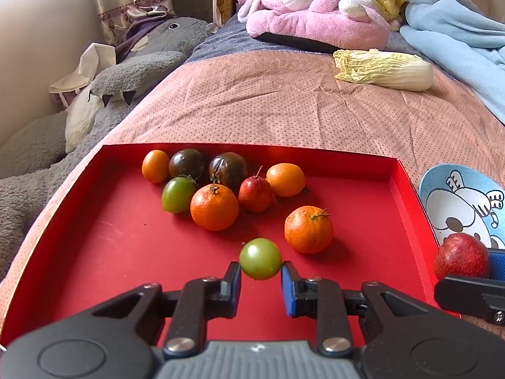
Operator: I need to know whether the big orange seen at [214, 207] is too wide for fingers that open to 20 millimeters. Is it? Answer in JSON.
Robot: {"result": true}
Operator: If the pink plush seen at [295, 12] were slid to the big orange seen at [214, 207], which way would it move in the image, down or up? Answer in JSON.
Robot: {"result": "down"}
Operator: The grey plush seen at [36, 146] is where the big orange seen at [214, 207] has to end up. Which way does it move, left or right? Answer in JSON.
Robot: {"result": "left"}
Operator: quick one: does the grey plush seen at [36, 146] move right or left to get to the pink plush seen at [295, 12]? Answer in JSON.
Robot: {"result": "right"}
